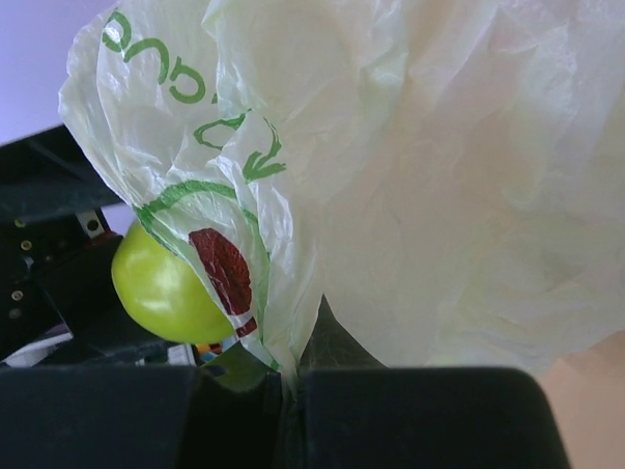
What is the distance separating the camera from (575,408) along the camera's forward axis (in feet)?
0.904

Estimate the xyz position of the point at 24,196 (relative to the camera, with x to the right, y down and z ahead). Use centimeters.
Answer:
(-12.3, -1.6, 17.5)

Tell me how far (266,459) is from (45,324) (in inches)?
8.71

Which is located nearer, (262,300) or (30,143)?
(262,300)

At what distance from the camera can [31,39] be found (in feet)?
2.272

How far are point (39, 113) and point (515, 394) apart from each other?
0.917 meters

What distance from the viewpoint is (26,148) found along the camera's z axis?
0.190 m

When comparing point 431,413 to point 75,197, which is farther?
point 75,197

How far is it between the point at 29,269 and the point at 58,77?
67.4cm

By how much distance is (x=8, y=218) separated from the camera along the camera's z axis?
0.179 metres

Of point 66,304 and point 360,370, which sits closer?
point 360,370

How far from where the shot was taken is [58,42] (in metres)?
0.708

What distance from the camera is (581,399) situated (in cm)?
26.8

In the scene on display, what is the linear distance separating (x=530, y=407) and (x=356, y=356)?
54 millimetres

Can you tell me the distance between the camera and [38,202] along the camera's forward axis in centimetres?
17.5

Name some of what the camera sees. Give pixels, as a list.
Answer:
- plastic bag (453, 173)

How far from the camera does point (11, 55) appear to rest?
0.694 m

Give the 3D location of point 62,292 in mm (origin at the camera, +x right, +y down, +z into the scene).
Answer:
(-137, 32, 224)
